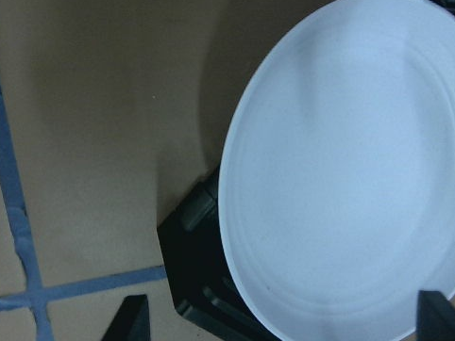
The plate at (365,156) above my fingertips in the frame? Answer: yes
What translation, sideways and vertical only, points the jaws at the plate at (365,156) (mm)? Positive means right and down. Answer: 64, -37
